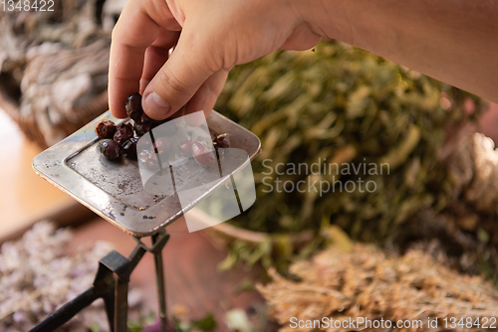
The image puts the pile of berries at a depth of 0.401 metres.
In reality, between the pile of berries and the square weighing tray, the bigger object is the square weighing tray.
distance from the pile of berries located at (160, 145) to the square weighing tray located at (126, 180) is roughly 0.037 metres
